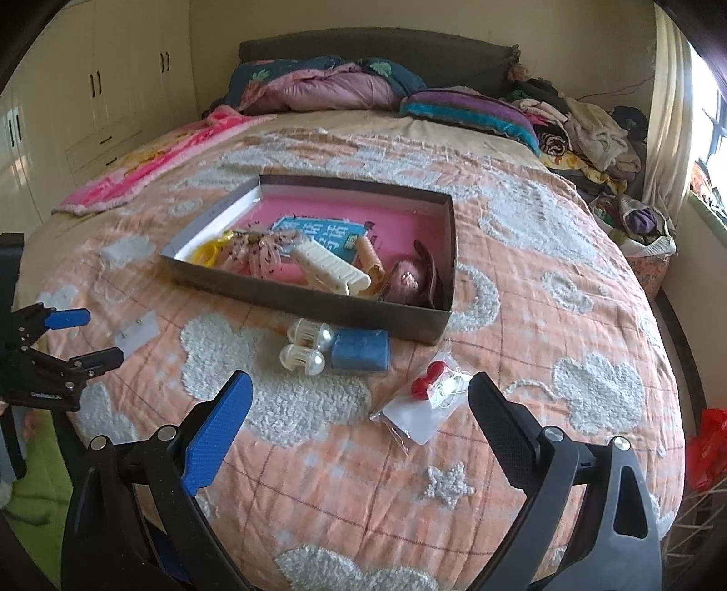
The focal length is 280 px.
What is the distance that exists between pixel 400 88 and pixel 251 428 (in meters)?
1.419

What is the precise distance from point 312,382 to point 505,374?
0.160 m

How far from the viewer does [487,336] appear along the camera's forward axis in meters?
0.231

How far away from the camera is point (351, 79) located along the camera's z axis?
1035 mm

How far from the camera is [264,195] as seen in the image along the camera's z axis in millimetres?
415

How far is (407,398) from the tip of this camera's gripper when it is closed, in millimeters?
77

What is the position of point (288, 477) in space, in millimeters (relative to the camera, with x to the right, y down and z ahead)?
(-49, 120, 155)

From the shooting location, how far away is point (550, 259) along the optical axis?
321 mm

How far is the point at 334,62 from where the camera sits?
105.6 centimetres

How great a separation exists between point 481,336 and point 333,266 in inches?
5.65

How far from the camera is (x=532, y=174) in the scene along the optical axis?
1.863 ft

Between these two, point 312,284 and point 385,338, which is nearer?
point 385,338

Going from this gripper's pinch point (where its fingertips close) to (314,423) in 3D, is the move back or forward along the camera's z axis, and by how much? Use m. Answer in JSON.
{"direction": "forward", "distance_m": 0.055}

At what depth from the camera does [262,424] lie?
0.180m

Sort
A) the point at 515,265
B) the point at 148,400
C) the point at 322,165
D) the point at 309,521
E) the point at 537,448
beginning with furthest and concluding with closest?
the point at 322,165, the point at 515,265, the point at 148,400, the point at 309,521, the point at 537,448

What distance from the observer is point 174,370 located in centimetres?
20.1

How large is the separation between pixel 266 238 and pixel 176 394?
0.181 m

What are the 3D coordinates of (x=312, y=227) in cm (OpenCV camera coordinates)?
(-6.2, -8.8, 33.9)

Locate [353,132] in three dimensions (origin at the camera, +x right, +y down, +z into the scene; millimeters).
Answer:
(-24, -513, 756)

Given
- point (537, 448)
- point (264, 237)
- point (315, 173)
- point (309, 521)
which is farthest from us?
point (315, 173)

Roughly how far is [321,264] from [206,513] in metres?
0.226

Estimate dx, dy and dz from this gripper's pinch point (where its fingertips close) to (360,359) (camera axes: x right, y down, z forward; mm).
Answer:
(-2, 8, 71)

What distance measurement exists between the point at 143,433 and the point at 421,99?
1.339 m

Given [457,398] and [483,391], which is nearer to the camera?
[483,391]

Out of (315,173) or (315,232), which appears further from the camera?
(315,173)

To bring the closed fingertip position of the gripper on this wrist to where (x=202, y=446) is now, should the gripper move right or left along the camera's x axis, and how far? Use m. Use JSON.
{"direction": "left", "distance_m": 0.049}

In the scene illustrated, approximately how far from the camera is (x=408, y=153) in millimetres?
597
